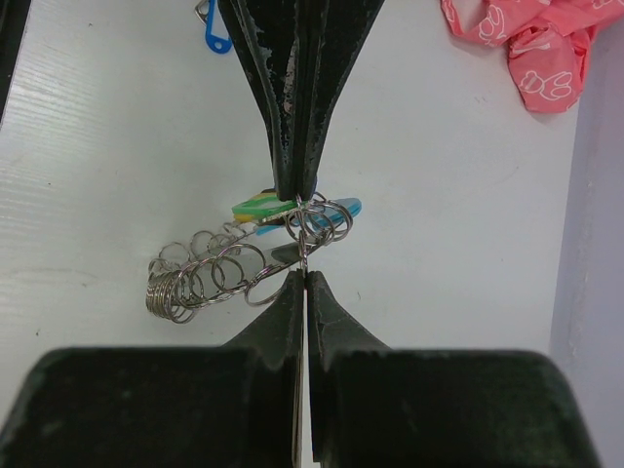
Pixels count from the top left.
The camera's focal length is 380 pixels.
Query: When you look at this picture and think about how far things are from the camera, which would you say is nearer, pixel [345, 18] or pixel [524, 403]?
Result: Pixel [524, 403]
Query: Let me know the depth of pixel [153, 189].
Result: 281 millimeters
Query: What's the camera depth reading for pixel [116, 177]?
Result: 268 millimeters
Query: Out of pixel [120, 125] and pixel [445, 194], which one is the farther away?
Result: Pixel [445, 194]
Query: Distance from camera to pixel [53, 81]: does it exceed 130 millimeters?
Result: Yep
